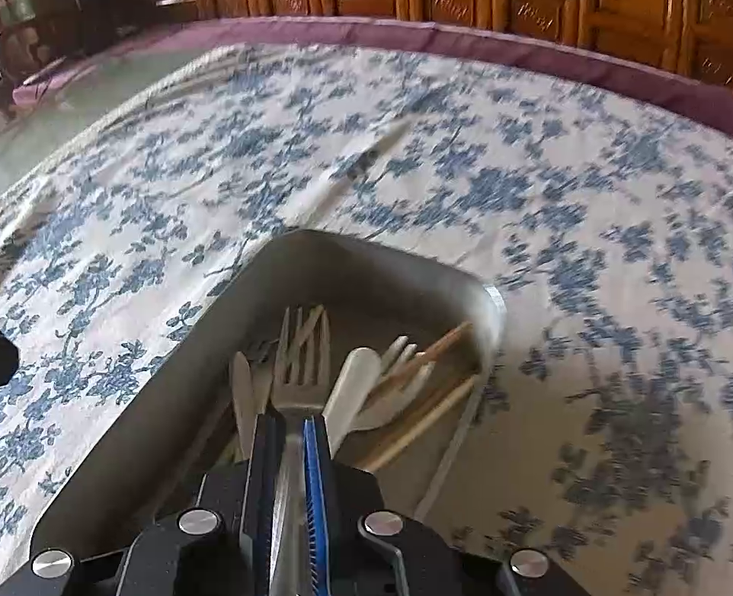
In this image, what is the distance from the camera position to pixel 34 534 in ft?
0.414

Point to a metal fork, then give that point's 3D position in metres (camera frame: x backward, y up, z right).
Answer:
(303, 351), at (-0.243, -0.028, -0.033)

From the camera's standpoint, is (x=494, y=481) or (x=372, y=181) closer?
(x=494, y=481)

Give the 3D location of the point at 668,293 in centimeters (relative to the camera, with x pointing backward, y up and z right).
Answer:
(-27.1, 0.5, 20.7)

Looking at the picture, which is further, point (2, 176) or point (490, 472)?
point (2, 176)

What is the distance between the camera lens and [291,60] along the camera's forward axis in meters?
0.562

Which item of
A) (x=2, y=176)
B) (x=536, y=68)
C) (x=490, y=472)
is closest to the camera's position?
(x=490, y=472)

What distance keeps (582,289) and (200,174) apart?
319 mm

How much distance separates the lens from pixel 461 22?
1.060 meters

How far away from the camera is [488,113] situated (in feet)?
1.431

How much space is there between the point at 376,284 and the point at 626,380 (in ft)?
0.493

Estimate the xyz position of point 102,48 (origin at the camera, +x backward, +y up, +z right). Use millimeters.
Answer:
(-1245, 870, -853)

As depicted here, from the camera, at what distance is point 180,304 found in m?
0.279

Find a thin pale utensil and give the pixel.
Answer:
[351, 389]

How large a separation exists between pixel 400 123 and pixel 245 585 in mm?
417

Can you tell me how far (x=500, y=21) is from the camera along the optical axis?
39.49 inches

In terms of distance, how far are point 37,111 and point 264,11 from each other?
88.3cm

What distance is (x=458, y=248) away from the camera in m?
0.302

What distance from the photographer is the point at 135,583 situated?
0.183ft
